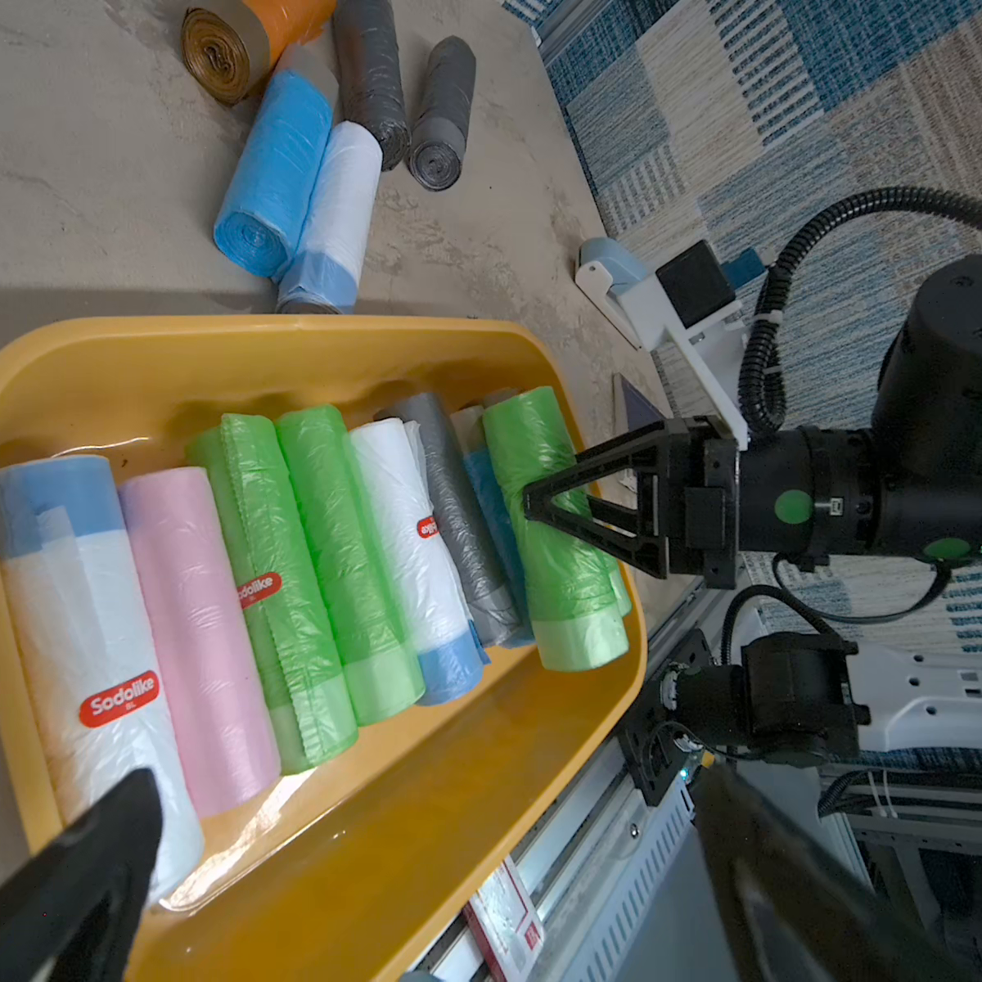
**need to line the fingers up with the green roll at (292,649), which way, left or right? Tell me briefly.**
Left, judging by the image.

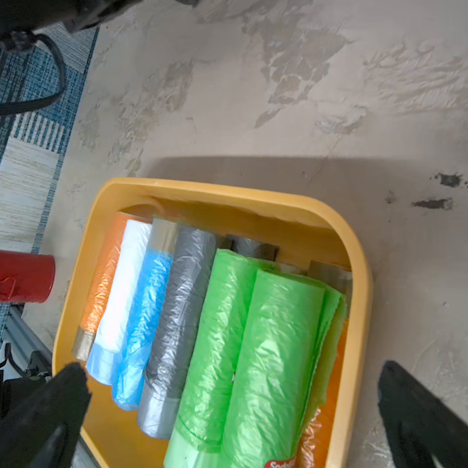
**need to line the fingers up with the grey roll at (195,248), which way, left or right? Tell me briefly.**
Left, judging by the image.

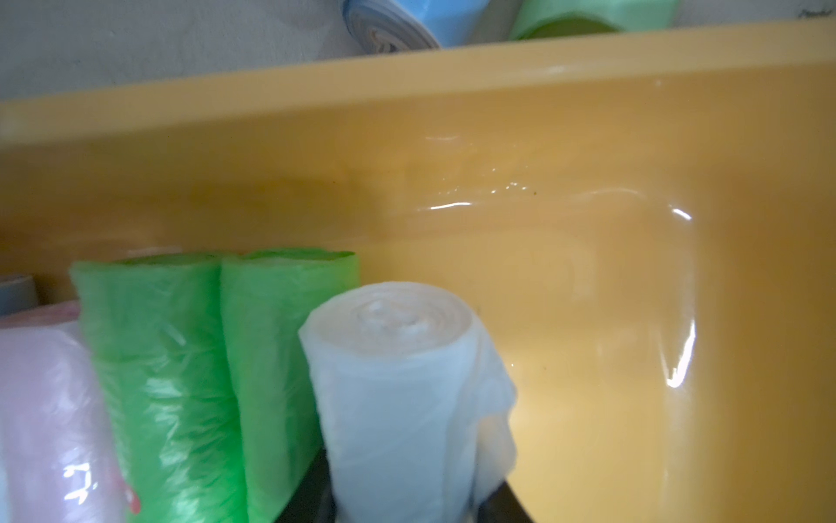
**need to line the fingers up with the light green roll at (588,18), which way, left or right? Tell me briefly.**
Right, judging by the image.

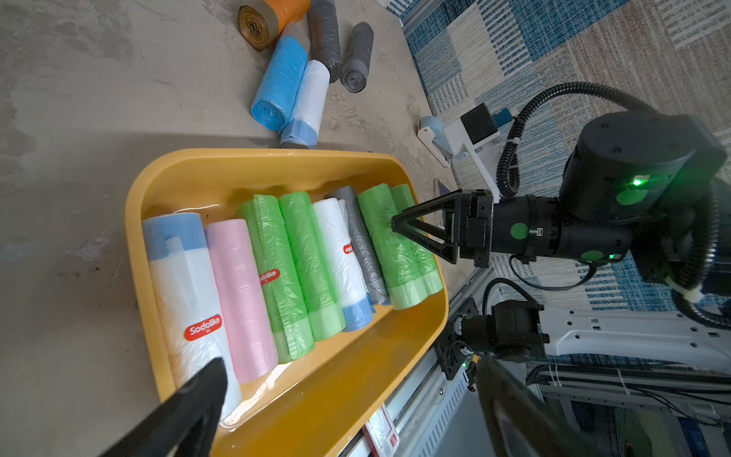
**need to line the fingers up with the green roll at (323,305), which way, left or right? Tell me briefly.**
Left, judging by the image.

